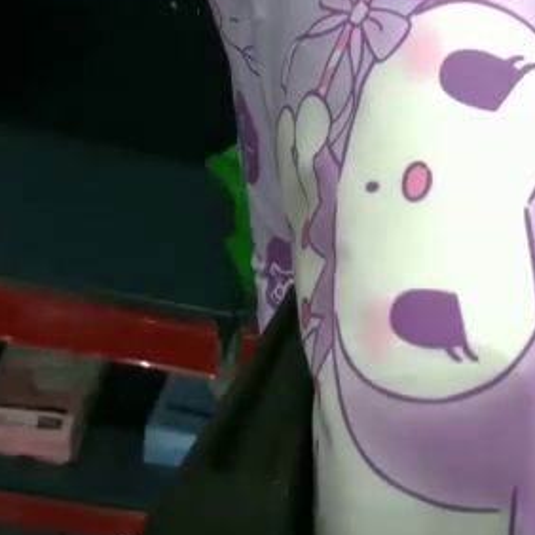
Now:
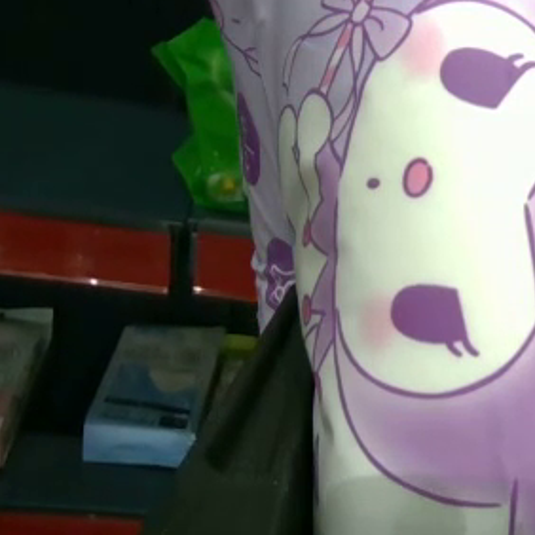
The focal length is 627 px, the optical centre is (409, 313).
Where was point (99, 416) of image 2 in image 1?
[159, 422]
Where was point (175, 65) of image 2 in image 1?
[230, 177]
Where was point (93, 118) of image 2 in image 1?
[157, 186]
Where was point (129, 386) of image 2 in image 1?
[189, 393]
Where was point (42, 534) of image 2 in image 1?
[105, 526]
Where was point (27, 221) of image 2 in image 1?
[88, 310]
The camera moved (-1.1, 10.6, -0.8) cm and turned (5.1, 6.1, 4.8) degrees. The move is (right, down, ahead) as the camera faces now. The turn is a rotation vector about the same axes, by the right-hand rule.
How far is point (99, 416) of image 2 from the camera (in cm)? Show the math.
Match in image 1: (159, 422)
Lens distortion: small
With the camera's turn undone = (159, 422) rotated by (-5.1, -6.1, -4.8) degrees = (85, 513)
Disparity in y = 513 - 416 = 97 px
Pixels from centre = 513 - 313 = 200 px
Depth = (focal length * move down - pixels from centre * move ahead) / disparity = (627 * 10.6 - 200 * (-0.8)) / 97 = (6646.2 - (-160)) / 97 = 6806.2 / 97 = 70.2 cm
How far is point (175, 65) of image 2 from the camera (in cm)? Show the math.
Match in image 1: (230, 177)
Lens distortion: small
With the camera's turn undone = (230, 177) rotated by (-5.1, -6.1, -4.8) degrees = (150, 249)
Disparity in y = 249 - 65 = 184 px
Pixels from centre = 249 - 313 = -64 px
Depth = (focal length * move down - pixels from centre * move ahead) / disparity = (627 * 10.6 - (-64) * (-0.8)) / 184 = (6646.2 - 51.2) / 184 = 6595 / 184 = 35.8 cm
